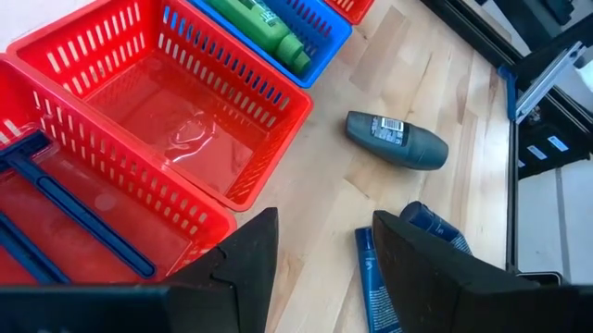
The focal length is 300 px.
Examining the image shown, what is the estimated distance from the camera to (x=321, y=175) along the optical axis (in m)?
0.285

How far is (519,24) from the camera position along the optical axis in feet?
2.174

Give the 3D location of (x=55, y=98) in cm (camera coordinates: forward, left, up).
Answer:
(15.7, 12.9, 3.8)

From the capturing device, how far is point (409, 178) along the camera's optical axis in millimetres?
338

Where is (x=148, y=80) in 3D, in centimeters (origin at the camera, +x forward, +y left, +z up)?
(24.2, 12.2, 7.2)

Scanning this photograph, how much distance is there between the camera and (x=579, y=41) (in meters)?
0.486

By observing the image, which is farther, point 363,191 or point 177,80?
point 363,191

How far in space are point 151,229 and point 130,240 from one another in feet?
0.045

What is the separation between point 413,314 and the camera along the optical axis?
7.7 cm

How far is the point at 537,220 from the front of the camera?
2048mm

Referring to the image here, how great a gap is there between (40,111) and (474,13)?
67.3 cm

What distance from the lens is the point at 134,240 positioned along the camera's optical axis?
19.4cm

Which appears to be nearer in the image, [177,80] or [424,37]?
[177,80]

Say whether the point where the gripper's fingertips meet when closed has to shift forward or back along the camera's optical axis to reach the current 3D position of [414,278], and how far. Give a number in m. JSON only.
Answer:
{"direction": "back", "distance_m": 0.033}

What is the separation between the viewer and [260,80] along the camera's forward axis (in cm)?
23.9

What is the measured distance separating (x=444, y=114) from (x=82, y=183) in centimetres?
42.3

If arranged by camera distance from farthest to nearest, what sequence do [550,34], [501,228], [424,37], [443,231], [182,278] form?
[550,34], [424,37], [501,228], [443,231], [182,278]

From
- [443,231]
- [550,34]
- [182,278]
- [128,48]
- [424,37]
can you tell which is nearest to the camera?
[182,278]

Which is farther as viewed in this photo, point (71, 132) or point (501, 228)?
point (501, 228)

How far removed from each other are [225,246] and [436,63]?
0.494m

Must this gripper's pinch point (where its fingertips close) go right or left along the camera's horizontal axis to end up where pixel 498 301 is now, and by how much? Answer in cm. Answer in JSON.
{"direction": "right", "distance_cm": 2.3}

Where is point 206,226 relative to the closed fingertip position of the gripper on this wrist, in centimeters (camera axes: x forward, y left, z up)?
(7.6, 6.8, -1.6)

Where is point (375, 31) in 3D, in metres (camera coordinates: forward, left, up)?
(0.425, -0.109, 0.196)

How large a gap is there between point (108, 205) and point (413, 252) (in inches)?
7.64

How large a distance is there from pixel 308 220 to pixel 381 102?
0.191 metres

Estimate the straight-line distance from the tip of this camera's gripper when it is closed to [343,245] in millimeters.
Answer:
166

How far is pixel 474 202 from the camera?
0.375 metres
